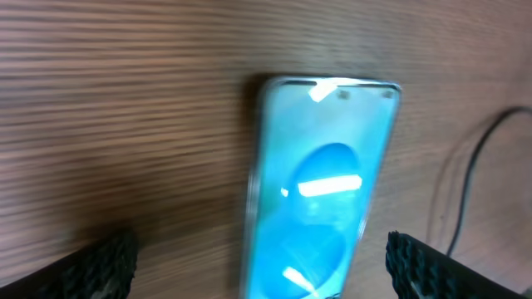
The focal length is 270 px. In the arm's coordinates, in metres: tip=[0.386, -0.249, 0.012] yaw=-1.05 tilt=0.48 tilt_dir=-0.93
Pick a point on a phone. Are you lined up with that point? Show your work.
Phone: pixel (327, 115)
Where the gripper would land: (236, 207)
Error right in the image: about 0.034 m
Error up in the image: about 0.039 m
Image right, in the arm's axes = (cos(yaw), sin(yaw)) = (cos(-1.05), sin(-1.05)) = (0.498, -0.867)
Image up, in the arm's axes = (-sin(yaw), cos(yaw)) = (0.867, 0.498)
Move = error right * image right + error up * image up = 0.034 * (0.498, -0.867) + 0.039 * (0.867, 0.498) = (0.051, -0.010) m
New position = tip + move = (0.386, -0.249) + (0.051, -0.010) = (0.437, -0.259) m
Length of the move = sqrt(0.051^2 + (-0.010)^2) = 0.052 m
Lined up (within 0.02 m)? 0.052 >= 0.02, so no
